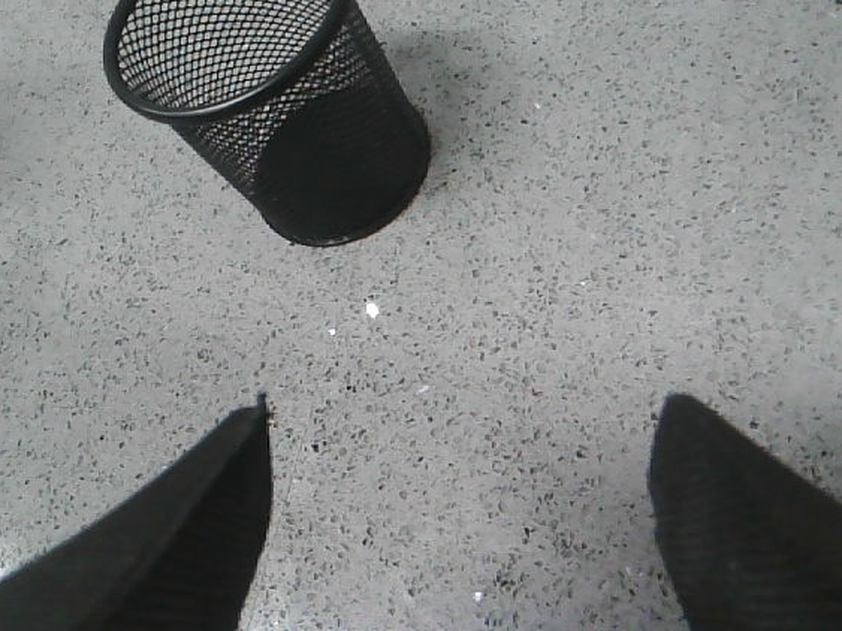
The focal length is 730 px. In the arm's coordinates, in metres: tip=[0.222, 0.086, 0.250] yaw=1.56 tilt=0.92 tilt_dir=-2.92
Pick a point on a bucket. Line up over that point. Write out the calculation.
Bucket: pixel (268, 79)
Spot straight below the gripper: (602, 560)
Gap right in the image ≈ -0.068 m
Gap up in the image ≈ 0.128 m
Image right, in the arm's axes = (cos(yaw), sin(yaw)) = (cos(1.56), sin(1.56)) = (0.011, 1.000)
Image up, in the arm's axes = (-sin(yaw), cos(yaw)) = (-1.000, 0.011)
Move = gap right * image right + gap up * image up = -0.068 * (0.011, 1.000) + 0.128 * (-1.000, 0.011) = (-0.129, -0.067) m
Target = tip + move = (0.222, 0.086) + (-0.129, -0.067) = (0.093, 0.019) m
Length of the move = sqrt((-0.129)^2 + (-0.067)^2) = 0.145 m
Lined up to begin with (within 0.02 m)? 0.145 >= 0.02, so no
